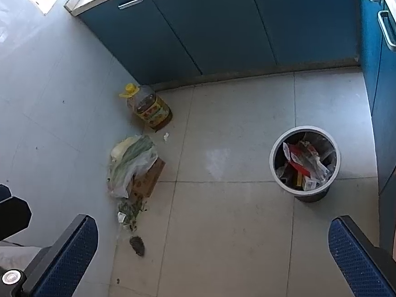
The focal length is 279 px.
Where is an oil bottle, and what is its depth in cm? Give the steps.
Position in the image: (149, 108)
Edge pixels: (136, 116), (156, 94)
Apparent span = sqrt((156 - 136)**2 + (116 - 94)**2) = 30 px
Actual span ~ 15.9 cm
Distance = focal length * actual span / apparent span = 279 * 15.9 / 30 = 147.9 cm
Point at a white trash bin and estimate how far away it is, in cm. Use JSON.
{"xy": [306, 163], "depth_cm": 96.8}
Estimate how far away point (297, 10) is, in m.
1.02
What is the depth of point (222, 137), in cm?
140.9
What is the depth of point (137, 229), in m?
1.35
